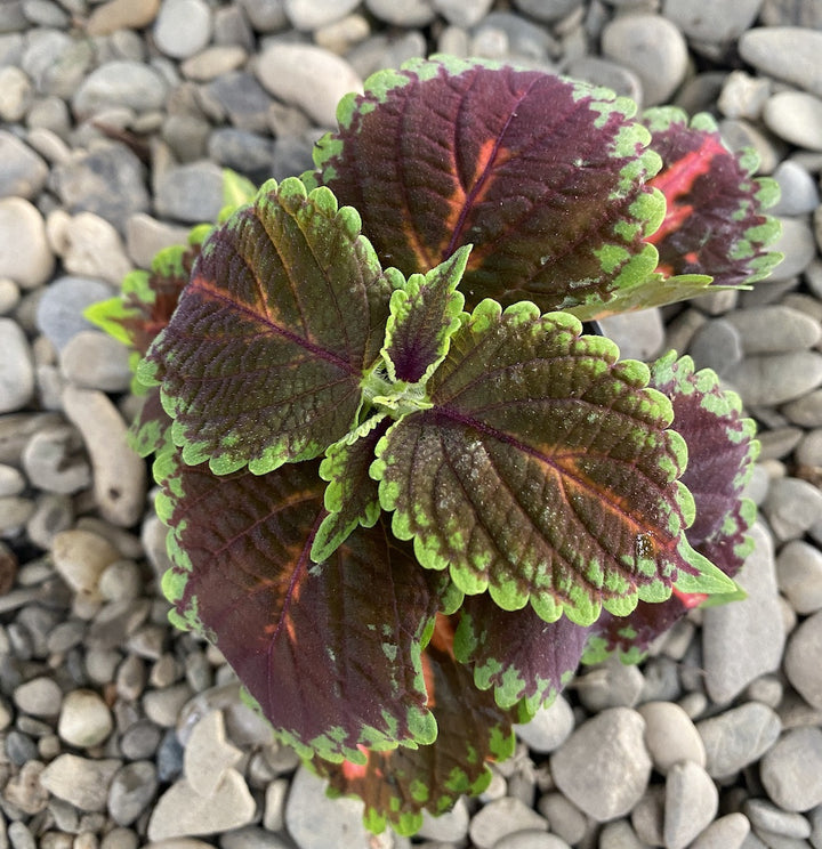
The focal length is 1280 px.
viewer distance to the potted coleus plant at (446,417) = 27cm
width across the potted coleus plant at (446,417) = 16cm
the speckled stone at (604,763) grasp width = 3cm
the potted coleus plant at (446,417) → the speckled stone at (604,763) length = 15cm
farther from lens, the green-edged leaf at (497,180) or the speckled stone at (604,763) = The speckled stone
